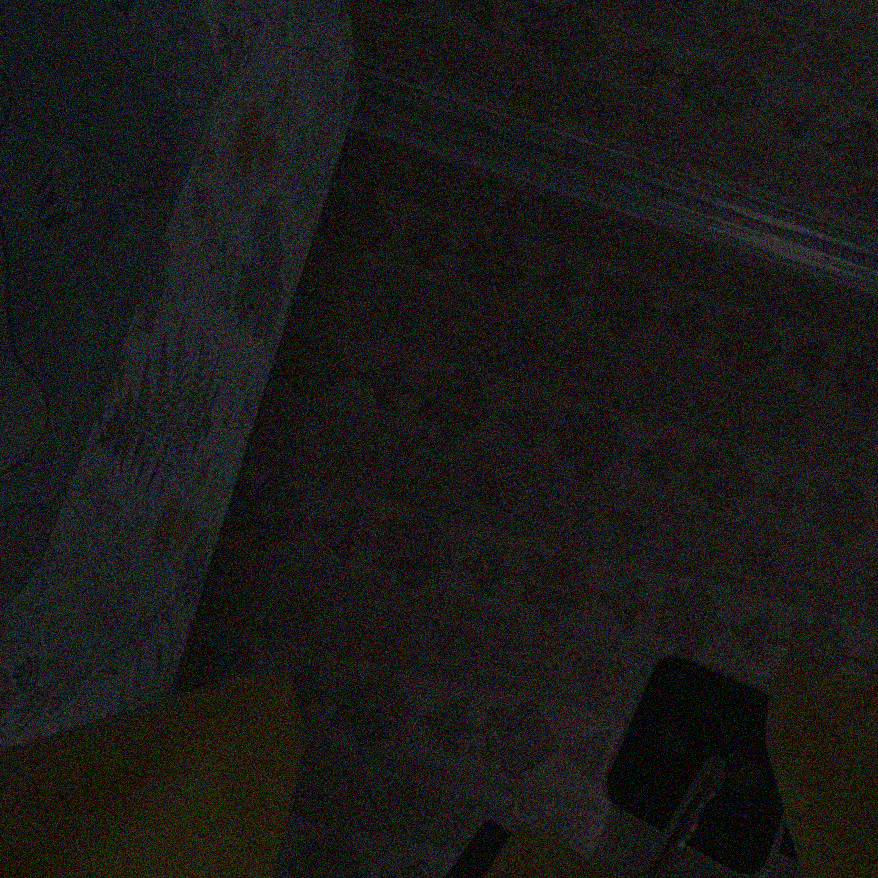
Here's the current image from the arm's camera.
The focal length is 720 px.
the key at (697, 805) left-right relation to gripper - Right
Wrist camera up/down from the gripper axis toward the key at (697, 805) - Down
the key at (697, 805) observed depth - 7in
